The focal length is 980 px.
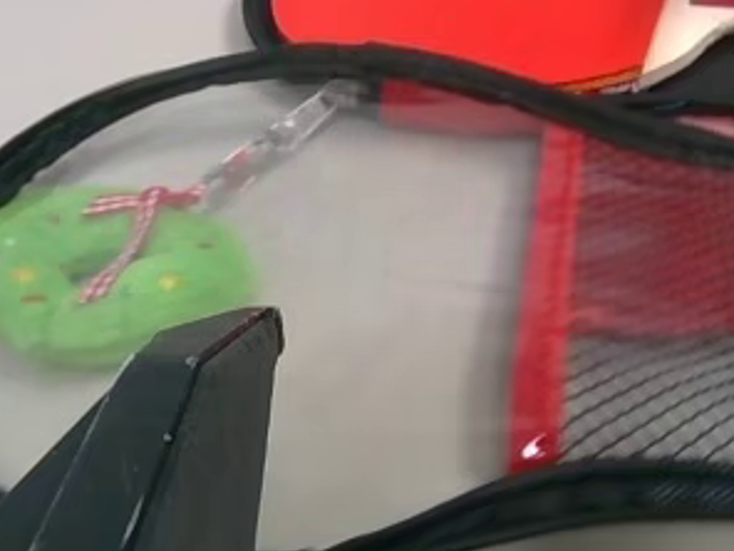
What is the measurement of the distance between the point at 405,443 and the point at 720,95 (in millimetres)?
152

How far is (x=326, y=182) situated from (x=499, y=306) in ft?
0.229

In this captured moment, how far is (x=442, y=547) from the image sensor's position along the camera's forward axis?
18.5 centimetres

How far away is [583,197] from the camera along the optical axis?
255mm

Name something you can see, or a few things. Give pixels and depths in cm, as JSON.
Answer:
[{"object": "case", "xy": [705, 328], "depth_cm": 22.0}, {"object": "green ball", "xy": [85, 266], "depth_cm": 25.9}]

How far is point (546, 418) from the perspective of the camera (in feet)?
0.680

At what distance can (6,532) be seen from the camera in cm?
6.7

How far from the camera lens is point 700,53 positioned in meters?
0.305

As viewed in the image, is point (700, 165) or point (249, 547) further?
point (700, 165)

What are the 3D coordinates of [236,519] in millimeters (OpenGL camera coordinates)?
(-11, -21, -85)

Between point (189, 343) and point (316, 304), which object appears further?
point (316, 304)

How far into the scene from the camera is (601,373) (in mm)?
214

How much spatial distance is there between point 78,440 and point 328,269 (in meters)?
0.185

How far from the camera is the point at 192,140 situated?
30.4cm

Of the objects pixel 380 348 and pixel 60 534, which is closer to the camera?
pixel 60 534

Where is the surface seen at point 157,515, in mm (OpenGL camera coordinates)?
(-14, -16, -66)

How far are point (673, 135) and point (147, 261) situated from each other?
145 mm

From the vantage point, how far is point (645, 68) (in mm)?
292
